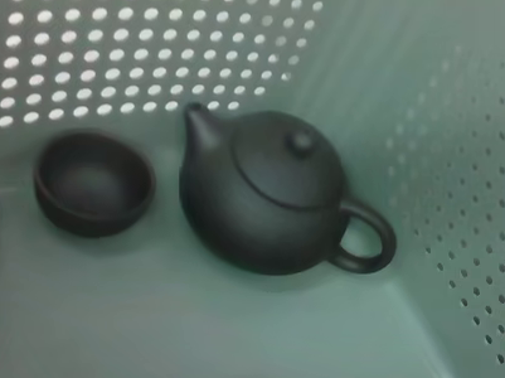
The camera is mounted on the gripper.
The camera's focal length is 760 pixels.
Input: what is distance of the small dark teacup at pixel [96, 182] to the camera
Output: 32.2 centimeters from the camera.
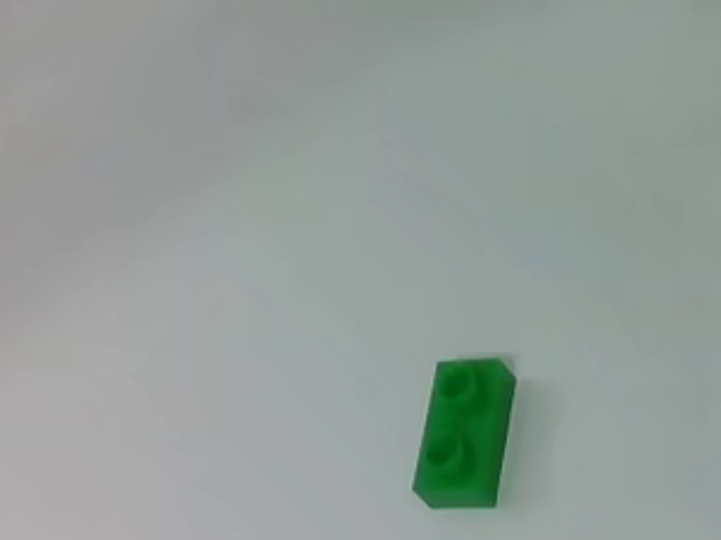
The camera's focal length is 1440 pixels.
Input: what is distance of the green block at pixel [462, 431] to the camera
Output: 30.6 centimeters from the camera.
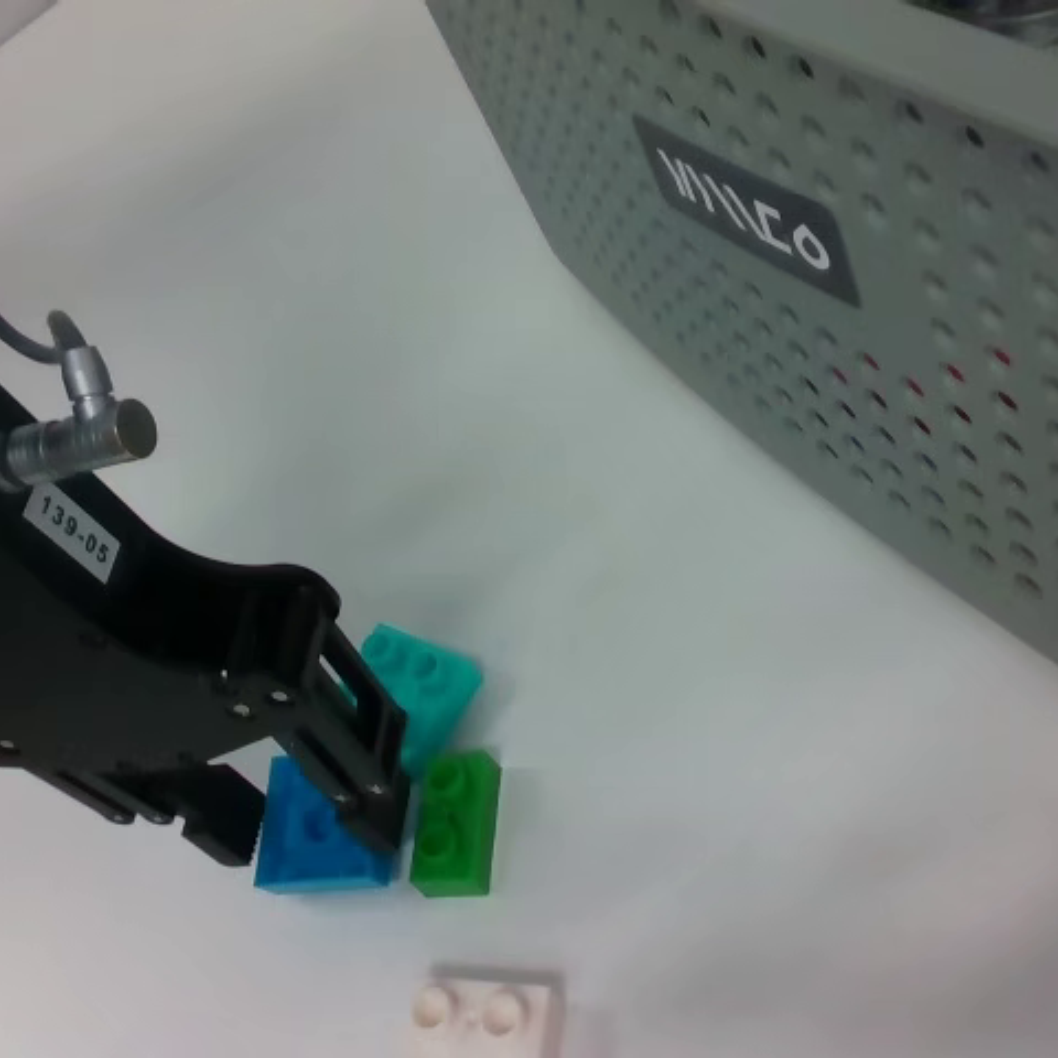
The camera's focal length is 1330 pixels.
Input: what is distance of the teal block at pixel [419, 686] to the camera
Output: 32.3 centimeters from the camera.
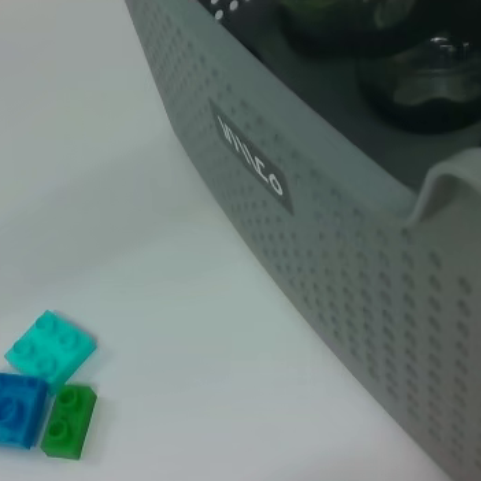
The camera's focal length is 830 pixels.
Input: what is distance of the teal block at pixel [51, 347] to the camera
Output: 39.0 centimeters from the camera.
